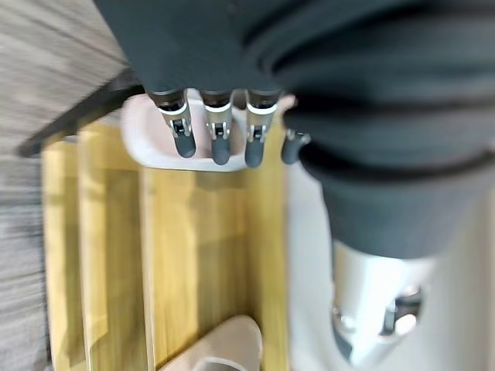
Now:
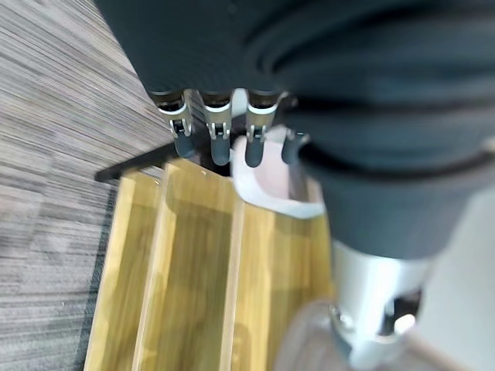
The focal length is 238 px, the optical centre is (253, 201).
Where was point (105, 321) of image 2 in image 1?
[61, 295]
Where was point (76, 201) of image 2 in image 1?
[2, 182]
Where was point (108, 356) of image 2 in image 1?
[72, 325]
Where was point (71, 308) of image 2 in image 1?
[25, 289]
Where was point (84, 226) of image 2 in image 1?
[17, 208]
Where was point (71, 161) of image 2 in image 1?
out of view
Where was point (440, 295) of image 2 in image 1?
hidden
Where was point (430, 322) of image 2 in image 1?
hidden
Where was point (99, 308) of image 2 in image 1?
[51, 285]
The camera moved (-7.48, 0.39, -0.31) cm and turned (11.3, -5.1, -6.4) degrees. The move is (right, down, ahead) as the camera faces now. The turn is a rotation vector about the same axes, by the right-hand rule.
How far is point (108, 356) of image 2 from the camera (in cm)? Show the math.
In image 1: (72, 325)
Lens distortion: small
Corrected for the turn = (72, 325) rotated by (-11.3, 5.1, 6.4) degrees = (69, 358)
Shift in x = 69 - 108 = -39 px
Pixels from centre = 69 - 253 = -184 px
Depth = (focal length · move right - pixels from centre · move ahead) / shift = (238 · (-7.48) - (-184) · (-0.31)) / (-39) = (-1780.24 - 57.04) / (-39) = -1837.28 / (-39) = 47.1 cm
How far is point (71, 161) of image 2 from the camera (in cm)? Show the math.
In image 1: out of view, so can't triangulate
Depth ≈ 51.1 cm
